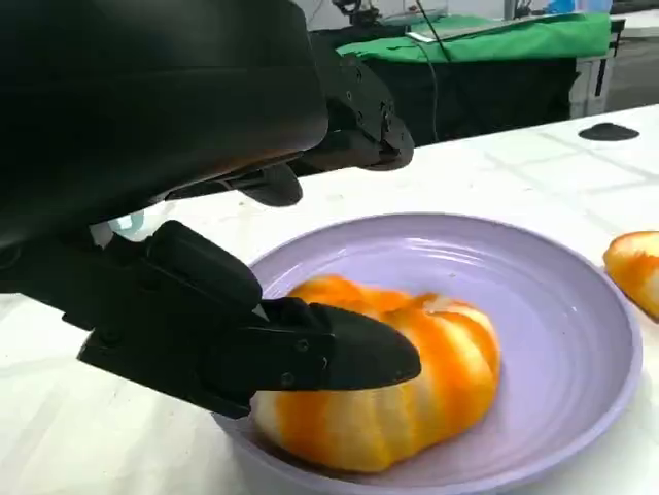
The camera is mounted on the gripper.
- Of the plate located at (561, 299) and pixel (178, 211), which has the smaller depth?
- The plate located at (561, 299)
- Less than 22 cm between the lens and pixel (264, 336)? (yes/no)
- Yes
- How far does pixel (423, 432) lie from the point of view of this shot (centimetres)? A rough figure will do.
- 14 cm
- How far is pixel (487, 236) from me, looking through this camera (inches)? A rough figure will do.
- 10 in
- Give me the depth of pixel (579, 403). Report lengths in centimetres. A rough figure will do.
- 15 cm
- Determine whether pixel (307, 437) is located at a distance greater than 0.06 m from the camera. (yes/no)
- Yes
